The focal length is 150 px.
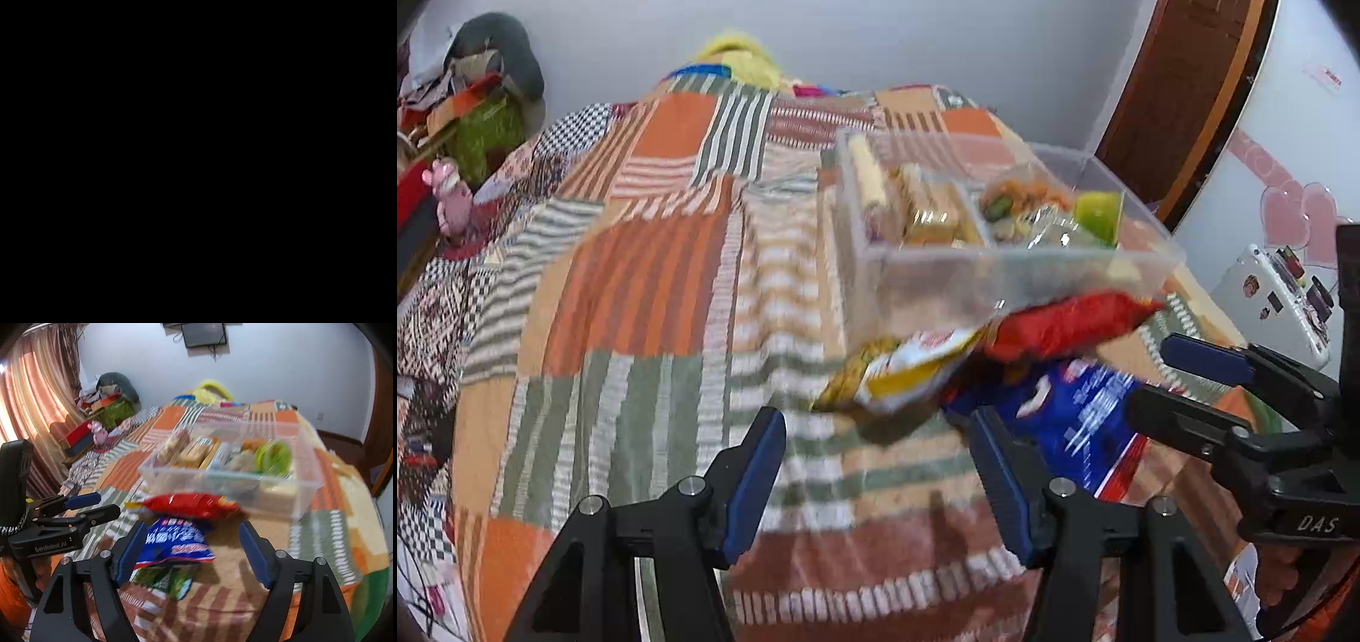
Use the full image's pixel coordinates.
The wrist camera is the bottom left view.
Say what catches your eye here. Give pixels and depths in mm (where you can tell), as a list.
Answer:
- green bag (170, 581): 142 mm
- green cup (274, 457): 160 mm
- clear plastic box (231, 480)
- blue bag (177, 539): 132 mm
- yellow pillow (211, 391)
- red snack bag (189, 505): 145 mm

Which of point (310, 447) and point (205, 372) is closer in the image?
point (310, 447)

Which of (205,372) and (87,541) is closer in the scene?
(87,541)

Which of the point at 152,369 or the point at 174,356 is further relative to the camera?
the point at 152,369

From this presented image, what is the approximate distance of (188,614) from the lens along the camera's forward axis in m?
0.117

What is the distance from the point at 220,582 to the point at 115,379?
193.0 centimetres

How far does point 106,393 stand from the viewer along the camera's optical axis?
1301mm

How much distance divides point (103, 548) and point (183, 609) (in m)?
0.185

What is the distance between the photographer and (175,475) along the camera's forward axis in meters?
0.201

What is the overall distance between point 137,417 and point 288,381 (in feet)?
4.784

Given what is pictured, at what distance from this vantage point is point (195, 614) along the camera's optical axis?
11.6cm

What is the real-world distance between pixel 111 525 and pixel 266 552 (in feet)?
0.929

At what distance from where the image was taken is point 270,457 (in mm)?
160

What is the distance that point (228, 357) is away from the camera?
39.96 inches

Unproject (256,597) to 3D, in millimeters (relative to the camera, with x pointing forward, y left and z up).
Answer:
(110, -64, -110)

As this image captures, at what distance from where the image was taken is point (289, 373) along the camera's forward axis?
3.012ft

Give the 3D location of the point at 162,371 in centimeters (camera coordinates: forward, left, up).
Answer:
(125.0, 31.5, 121.8)

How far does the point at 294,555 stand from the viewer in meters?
0.134
